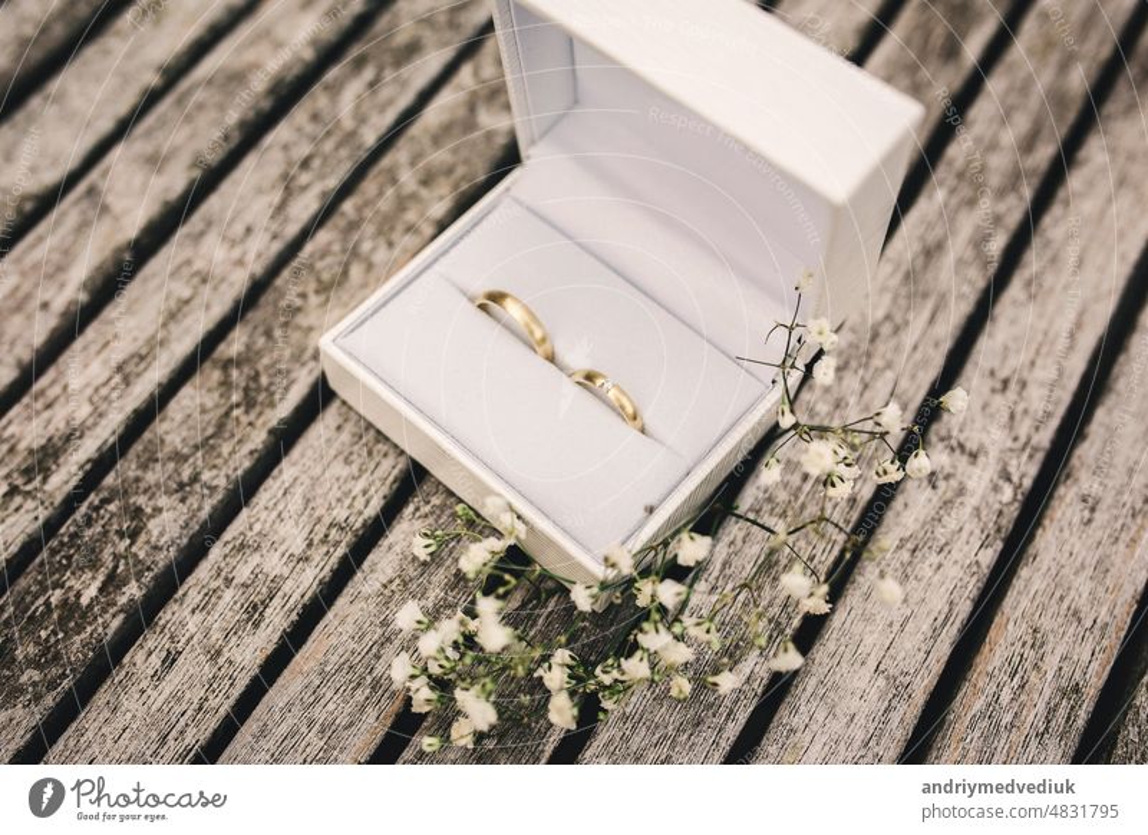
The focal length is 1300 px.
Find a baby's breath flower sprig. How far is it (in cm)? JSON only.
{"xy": [657, 580], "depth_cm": 23.7}
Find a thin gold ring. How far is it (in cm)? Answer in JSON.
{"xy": [520, 319], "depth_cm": 28.0}
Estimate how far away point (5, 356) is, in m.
0.309
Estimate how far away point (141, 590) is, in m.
0.289
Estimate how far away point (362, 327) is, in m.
0.286
